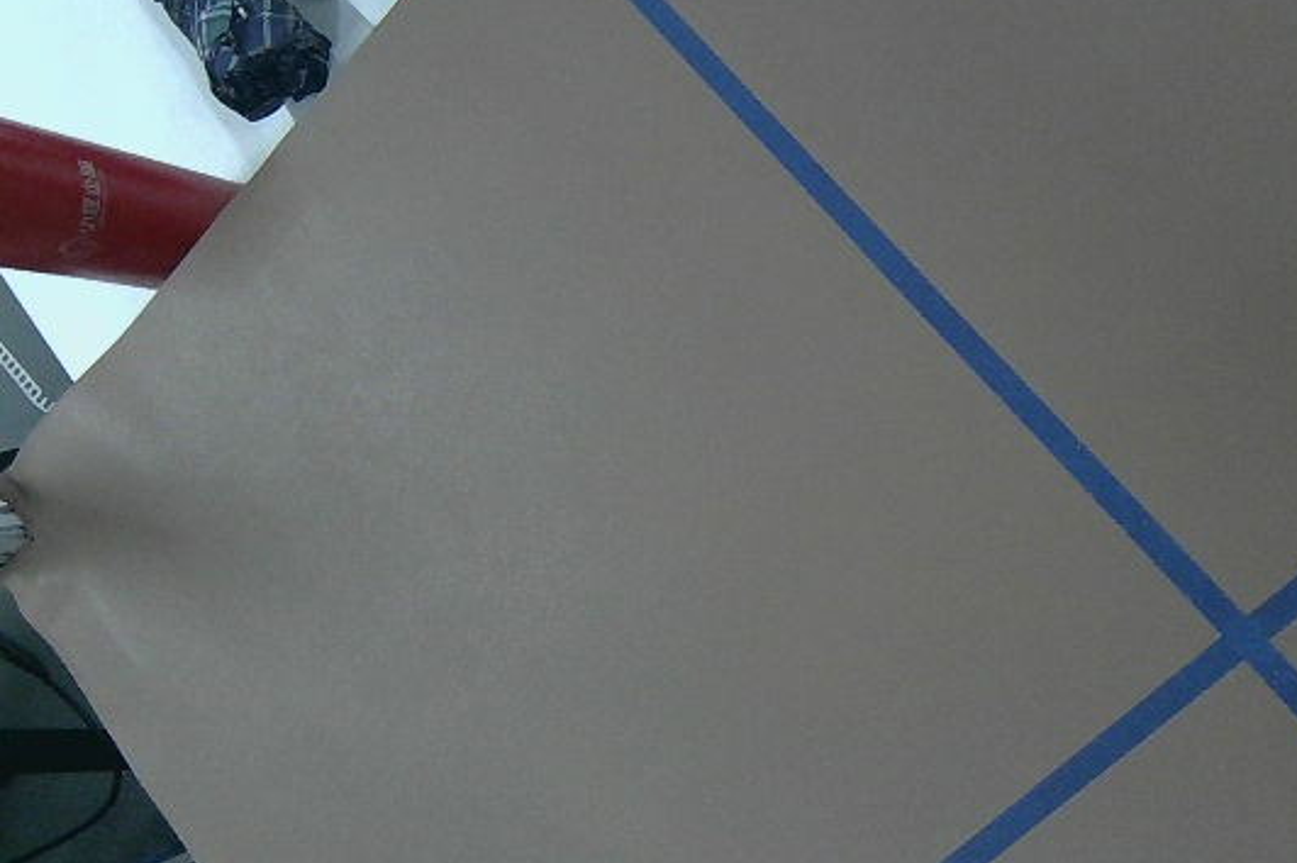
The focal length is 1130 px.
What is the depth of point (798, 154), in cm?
41.7
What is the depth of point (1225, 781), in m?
0.37
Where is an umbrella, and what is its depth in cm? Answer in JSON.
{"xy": [262, 54], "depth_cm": 55.3}
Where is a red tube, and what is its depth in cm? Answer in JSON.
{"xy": [101, 213], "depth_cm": 50.6}
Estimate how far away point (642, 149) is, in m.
0.43
